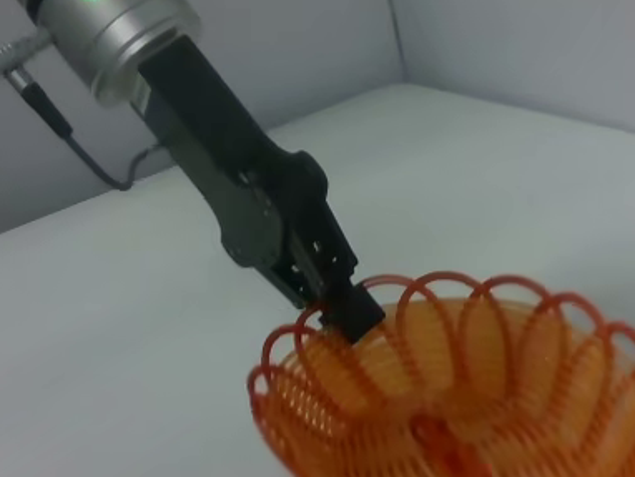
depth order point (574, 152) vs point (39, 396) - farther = point (574, 152)
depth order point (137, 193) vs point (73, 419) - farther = point (137, 193)
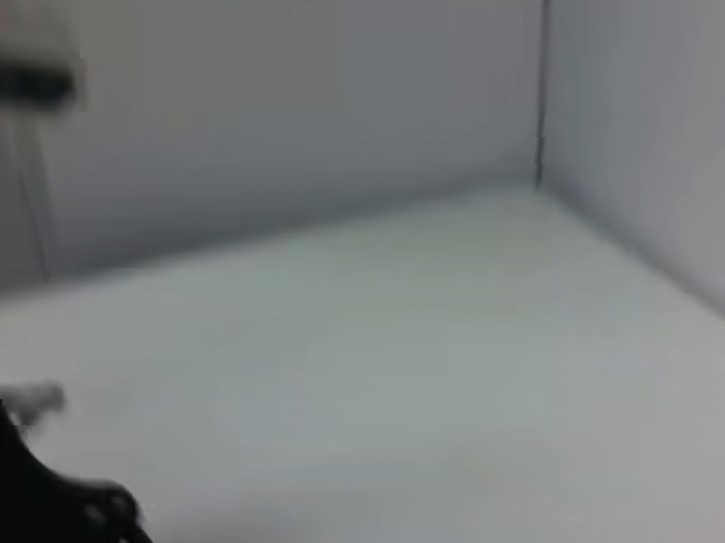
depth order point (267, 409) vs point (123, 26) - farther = point (123, 26)
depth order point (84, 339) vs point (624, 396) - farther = point (84, 339)
